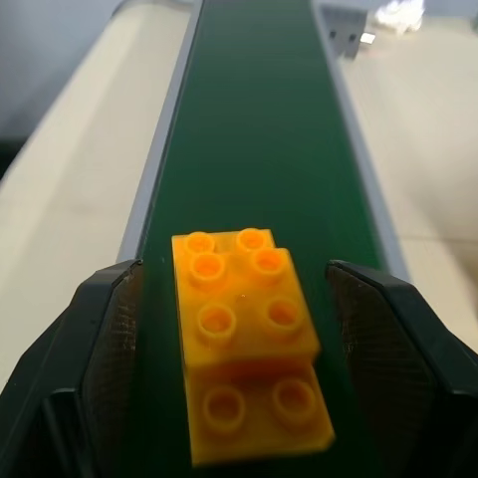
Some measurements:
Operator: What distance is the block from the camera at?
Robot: about 88 mm
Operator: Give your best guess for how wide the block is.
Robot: about 29 mm
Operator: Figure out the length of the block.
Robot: about 57 mm
